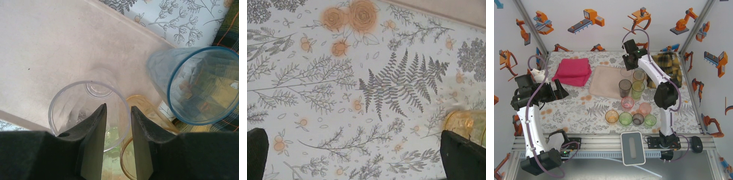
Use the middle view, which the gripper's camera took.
<question>Estimate the distance that separates the surface at <472, 102> and the surface at <256, 125>. In centimeters, please. No need to be exact.</question>
<answer>35 cm.</answer>
<question>depth of the surface at <379, 29>
In centimeters, please. No need to be exact.</question>
<answer>40 cm.</answer>
<question>Of the two, the surface at <298, 60> and the surface at <472, 102>, which is closest to the camera?</question>
<answer>The surface at <298, 60>.</answer>
